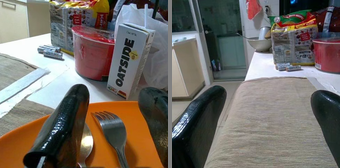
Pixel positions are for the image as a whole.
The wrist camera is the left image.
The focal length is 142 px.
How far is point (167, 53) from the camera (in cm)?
21.0
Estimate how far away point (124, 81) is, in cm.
22.2
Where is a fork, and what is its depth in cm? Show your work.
Position in the image: (112, 131)
Edges: (107, 142), (126, 131)
Apparent span = √((126 - 107)² + (142 - 131)²) = 22 px
Physical span ≈ 2.3 cm
Depth = focal length · physical span / apparent span = 142 · 2.3 / 22 = 14.8 cm
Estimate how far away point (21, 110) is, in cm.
17.8
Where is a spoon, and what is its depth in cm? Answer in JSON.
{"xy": [84, 141], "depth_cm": 13.9}
